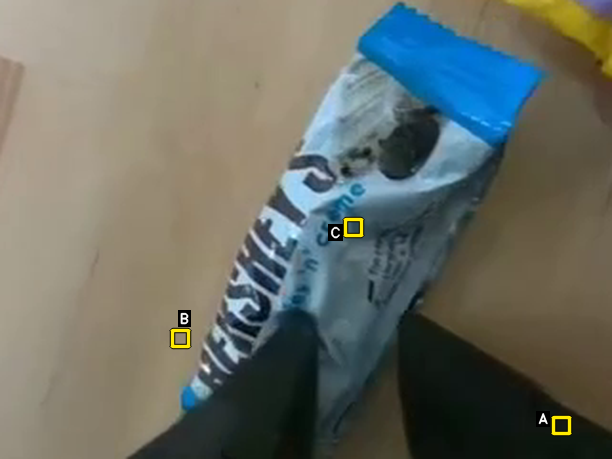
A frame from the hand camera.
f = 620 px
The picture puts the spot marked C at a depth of 9.5 centimetres.
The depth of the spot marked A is 6.7 centimetres.
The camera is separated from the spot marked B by 13.1 centimetres.
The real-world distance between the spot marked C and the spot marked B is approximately 5.5 centimetres.
